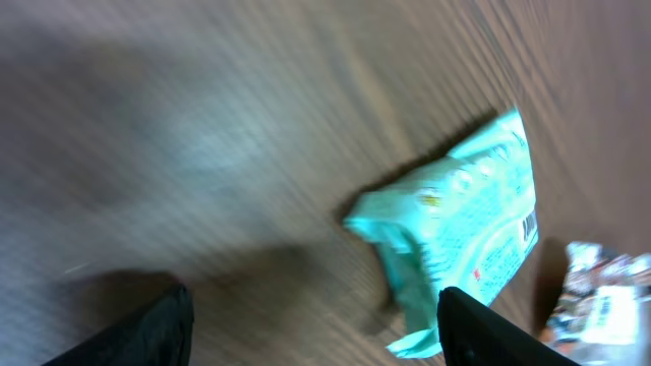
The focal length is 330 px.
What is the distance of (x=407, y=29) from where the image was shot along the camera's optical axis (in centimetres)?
15.0

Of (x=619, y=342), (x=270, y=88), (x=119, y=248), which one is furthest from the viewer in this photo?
(x=619, y=342)

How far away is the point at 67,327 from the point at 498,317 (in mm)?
113

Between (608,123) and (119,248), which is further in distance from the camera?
(608,123)

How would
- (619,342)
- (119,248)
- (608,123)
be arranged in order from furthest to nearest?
(608,123), (619,342), (119,248)

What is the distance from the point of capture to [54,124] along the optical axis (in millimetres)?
86

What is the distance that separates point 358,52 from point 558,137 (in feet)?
0.635

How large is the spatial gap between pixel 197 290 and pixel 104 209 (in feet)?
0.127

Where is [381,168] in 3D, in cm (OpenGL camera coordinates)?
(2.7, 0.6, -15.0)

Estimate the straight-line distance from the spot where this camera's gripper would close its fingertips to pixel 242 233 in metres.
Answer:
0.040

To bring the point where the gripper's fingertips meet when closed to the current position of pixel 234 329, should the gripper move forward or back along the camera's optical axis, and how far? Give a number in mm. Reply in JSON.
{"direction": "forward", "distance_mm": 24}

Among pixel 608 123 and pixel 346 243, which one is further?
pixel 608 123

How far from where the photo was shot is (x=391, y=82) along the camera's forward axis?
0.485 feet

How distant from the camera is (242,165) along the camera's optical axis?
11.5 cm

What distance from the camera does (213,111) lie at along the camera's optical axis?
4.23 inches

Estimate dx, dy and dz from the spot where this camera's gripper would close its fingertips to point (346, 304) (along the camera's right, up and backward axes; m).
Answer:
(0.011, -0.020, -0.052)

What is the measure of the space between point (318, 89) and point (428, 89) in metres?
0.064

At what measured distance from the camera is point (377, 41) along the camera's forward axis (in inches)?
5.55

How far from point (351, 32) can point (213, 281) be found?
0.109m

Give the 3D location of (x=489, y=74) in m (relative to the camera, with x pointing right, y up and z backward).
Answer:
(0.096, 0.061, -0.188)

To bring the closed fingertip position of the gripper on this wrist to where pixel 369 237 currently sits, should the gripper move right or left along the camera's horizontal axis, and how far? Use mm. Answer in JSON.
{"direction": "right", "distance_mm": 20}

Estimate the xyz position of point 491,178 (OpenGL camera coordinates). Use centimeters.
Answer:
(7.8, 0.1, -15.2)

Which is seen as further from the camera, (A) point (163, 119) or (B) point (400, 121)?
(B) point (400, 121)

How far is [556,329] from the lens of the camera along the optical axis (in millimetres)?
234

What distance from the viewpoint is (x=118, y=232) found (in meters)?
0.096

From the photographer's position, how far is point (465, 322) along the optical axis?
77mm

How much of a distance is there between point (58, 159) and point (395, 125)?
124 millimetres
